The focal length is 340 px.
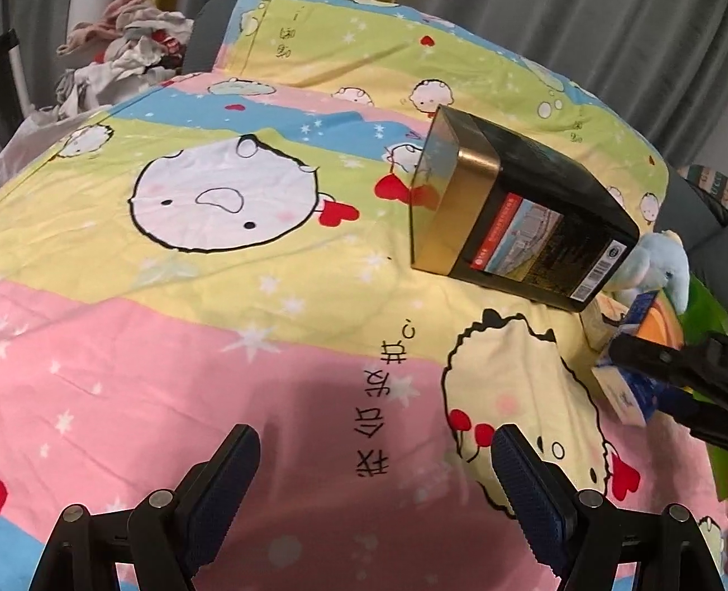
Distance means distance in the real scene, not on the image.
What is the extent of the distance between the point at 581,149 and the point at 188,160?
668 mm

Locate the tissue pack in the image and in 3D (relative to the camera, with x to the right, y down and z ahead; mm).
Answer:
[622, 394], at (154, 54, 156)

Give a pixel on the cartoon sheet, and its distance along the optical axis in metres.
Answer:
(157, 315), 0.152 metres

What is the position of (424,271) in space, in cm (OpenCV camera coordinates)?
(4.0, -1.6, 22.9)

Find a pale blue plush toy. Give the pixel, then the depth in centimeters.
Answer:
[657,265], 24.5 centimeters

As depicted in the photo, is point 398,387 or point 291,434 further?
point 398,387

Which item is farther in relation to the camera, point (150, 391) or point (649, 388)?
point (649, 388)

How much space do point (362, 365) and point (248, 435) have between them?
78mm

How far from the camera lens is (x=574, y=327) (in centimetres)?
23.9

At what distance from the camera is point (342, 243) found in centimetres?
23.1

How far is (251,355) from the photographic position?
155 millimetres

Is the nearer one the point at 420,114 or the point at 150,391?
the point at 150,391

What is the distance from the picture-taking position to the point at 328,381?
155 millimetres

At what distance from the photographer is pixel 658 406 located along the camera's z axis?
151 mm

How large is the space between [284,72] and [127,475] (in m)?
0.601

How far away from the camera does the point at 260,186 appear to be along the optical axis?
0.840 ft

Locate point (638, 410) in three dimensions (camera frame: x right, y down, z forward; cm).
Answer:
(16.6, 6.4, 15.0)

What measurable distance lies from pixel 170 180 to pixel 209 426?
7.95 inches

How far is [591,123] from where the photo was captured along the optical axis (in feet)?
1.745

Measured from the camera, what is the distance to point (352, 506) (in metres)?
0.112
